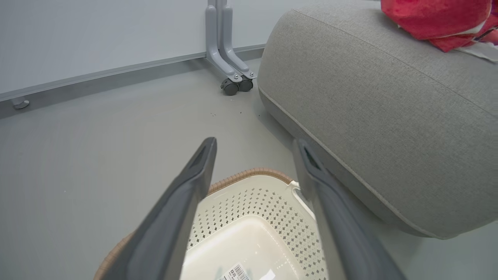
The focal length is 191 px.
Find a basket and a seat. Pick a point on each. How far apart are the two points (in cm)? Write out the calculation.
Basket: at (268, 194), depth: about 35.4 cm
Seat: at (369, 97), depth: about 32.2 cm
Difference across the image: about 24.3 cm
Depth difference = 35.4 - 32.2 = 3.2 cm
Distance = sqrt(difference across the image^2 + depth difference^2) = sqrt(24.3^2 + 3.2^2) = 24.5 cm
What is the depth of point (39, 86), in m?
0.48
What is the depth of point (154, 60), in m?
0.63
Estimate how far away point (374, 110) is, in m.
0.32
